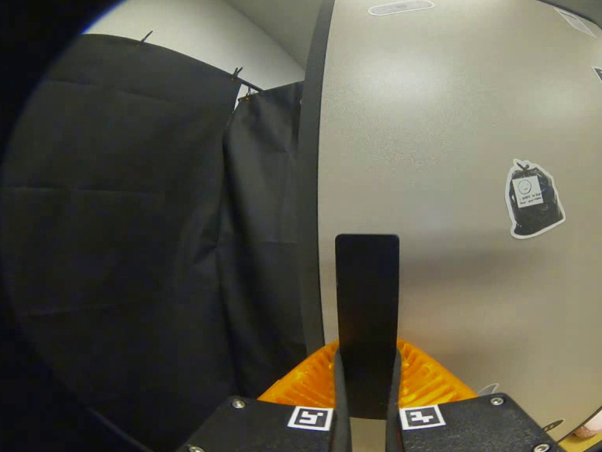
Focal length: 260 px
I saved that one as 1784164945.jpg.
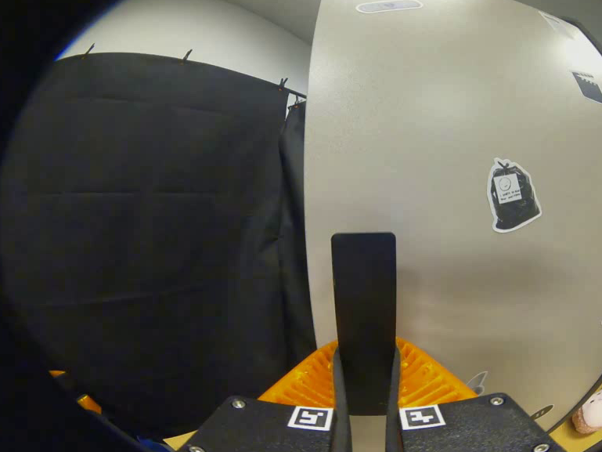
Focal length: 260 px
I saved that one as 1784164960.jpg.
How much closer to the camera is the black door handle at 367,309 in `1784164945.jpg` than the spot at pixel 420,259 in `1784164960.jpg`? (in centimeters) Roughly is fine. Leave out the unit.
4
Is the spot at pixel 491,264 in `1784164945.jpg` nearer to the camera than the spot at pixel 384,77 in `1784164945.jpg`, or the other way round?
spot at pixel 491,264 in `1784164945.jpg`
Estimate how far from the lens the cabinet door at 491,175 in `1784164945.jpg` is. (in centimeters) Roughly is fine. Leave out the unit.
11
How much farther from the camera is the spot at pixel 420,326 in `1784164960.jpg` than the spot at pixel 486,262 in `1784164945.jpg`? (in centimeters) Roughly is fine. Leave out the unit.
4
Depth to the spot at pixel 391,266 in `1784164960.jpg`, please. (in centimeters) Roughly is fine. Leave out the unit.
12
